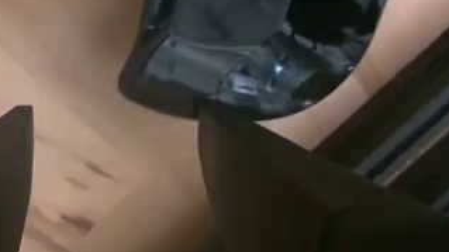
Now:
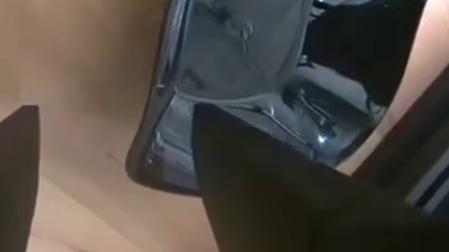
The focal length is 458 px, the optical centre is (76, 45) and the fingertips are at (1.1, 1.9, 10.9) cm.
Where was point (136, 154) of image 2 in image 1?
[124, 75]
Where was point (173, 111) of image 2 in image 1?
[166, 48]
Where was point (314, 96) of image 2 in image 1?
[294, 50]
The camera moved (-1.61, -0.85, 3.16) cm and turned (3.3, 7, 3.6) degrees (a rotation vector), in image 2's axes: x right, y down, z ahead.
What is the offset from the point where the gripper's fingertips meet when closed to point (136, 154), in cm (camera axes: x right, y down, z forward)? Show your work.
Same point in image 1: (124, 75)
Lens distortion: small
Without the rotation = (124, 75) rotated by (-3.3, -7, -3.6) degrees = (71, 100)
Parallax in x = 71 - 136 = -65 px
Pixels from centre = 71 - 76 = -5 px
Depth = (focal length * move right - pixels from centre * move ahead) / parallax = (458 * (-1.61) - (-5) * 3.16) / (-65) = (-737.38 - (-15.8)) / (-65) = -721.58 / (-65) = 11.1 cm
Right of the camera = (x - centre x) * depth / focal length = (136 - 76) * 11.1 / 458 = 1.5 cm
Down from the camera = (y - centre y) * depth / focal length = (154 - 45) * 11.1 / 458 = 2.6 cm
Offset = (right, down, depth) - fingertips = (1.5, 2.6, 11.1) - (1.1, 1.9, 10.9) = (0.4, 0.7, 0.2) cm
Is that point where the fingertips would close? yes
